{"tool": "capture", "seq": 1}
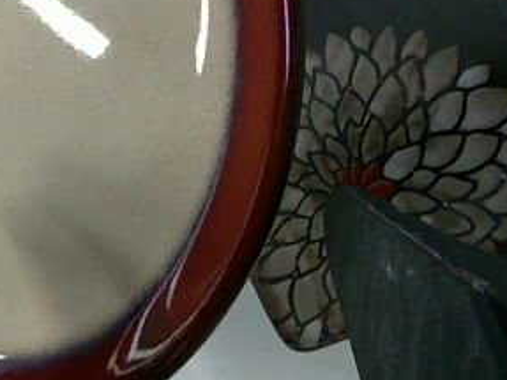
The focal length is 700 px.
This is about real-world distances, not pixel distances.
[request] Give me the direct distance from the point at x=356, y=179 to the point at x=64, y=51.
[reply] 0.178 meters.
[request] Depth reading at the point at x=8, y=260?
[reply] 0.169 meters.
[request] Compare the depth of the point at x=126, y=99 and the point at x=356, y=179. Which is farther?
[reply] The point at x=356, y=179.
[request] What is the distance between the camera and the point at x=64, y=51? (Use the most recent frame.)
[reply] 0.147 meters.
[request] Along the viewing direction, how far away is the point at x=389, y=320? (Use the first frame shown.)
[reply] 0.119 meters.
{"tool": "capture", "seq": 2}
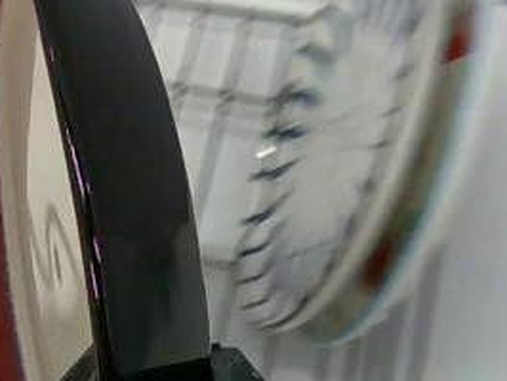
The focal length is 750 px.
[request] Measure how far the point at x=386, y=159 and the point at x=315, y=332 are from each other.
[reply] 0.094 meters.
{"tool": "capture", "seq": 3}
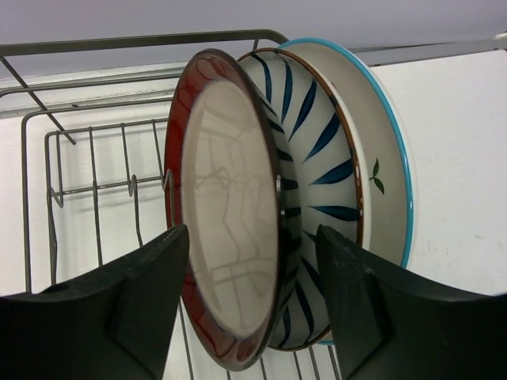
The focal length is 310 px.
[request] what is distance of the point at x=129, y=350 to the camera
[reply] 0.082 meters.
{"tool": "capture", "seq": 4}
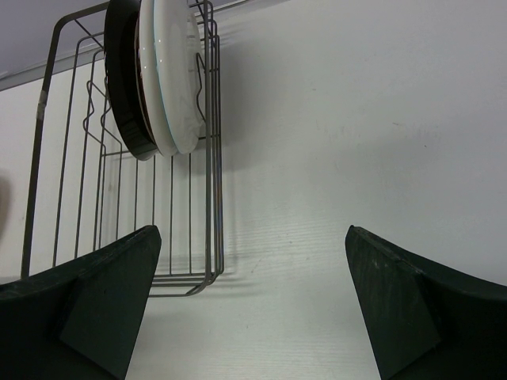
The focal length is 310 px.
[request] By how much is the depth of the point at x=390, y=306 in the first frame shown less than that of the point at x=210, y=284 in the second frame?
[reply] 0.341 meters.
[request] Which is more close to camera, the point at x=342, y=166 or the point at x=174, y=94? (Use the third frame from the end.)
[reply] The point at x=342, y=166.
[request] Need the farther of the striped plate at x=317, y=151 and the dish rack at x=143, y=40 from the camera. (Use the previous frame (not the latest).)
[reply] The dish rack.
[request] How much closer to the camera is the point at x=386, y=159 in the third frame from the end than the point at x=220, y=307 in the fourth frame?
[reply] 0.121 meters.
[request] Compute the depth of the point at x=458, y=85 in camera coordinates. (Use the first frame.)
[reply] 0.278 meters.
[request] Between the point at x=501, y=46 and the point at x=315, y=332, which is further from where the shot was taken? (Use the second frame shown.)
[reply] The point at x=501, y=46.
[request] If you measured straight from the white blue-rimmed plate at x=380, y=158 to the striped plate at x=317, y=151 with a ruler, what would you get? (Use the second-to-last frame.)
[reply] 0.035 meters.
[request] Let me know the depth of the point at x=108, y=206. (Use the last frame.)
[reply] 0.497 meters.
